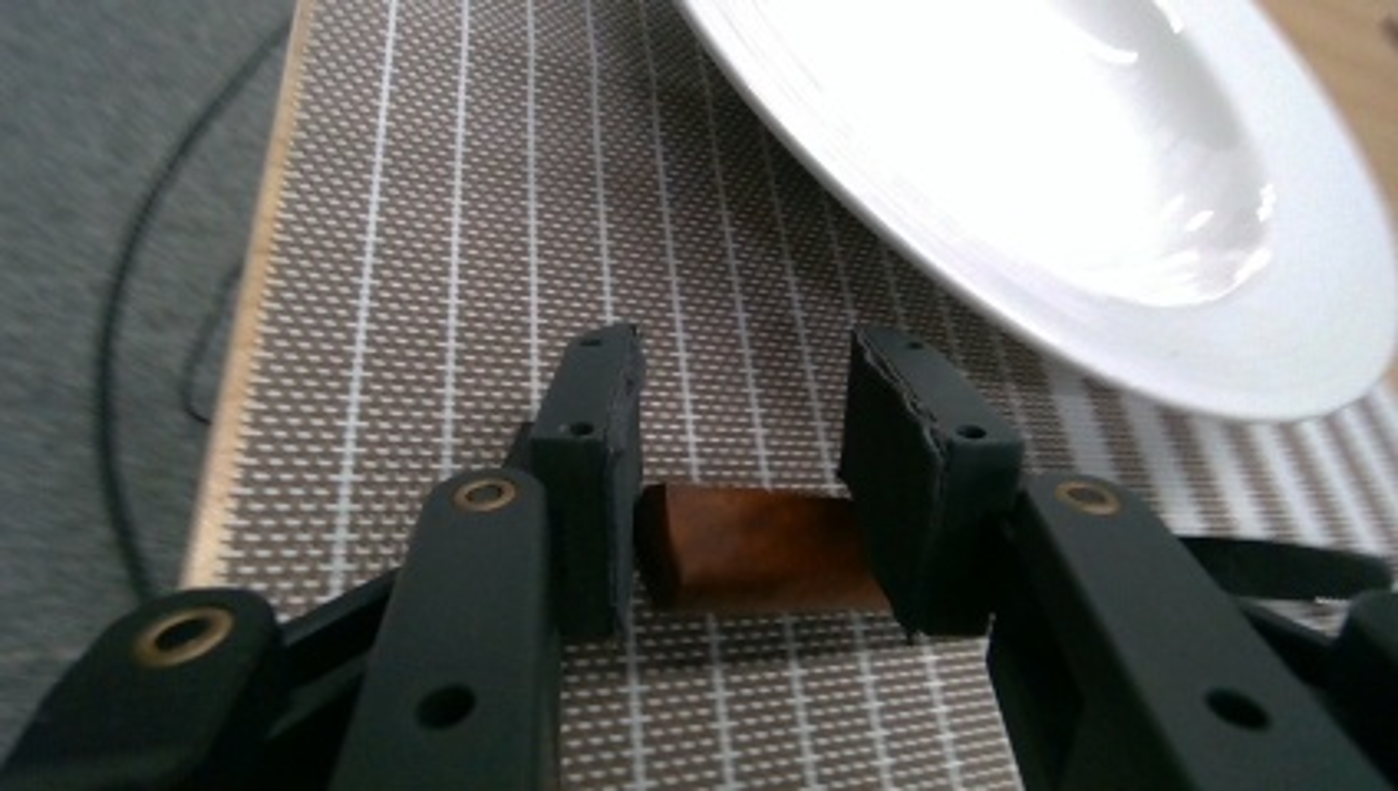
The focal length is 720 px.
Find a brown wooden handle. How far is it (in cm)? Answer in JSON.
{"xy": [750, 552], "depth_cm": 8.8}
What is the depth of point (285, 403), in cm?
9.6
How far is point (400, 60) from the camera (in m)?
0.127
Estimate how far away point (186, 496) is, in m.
0.653
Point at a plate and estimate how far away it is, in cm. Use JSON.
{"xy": [1073, 163], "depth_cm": 18.9}
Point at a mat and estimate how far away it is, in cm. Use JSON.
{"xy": [446, 248], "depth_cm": 11.5}
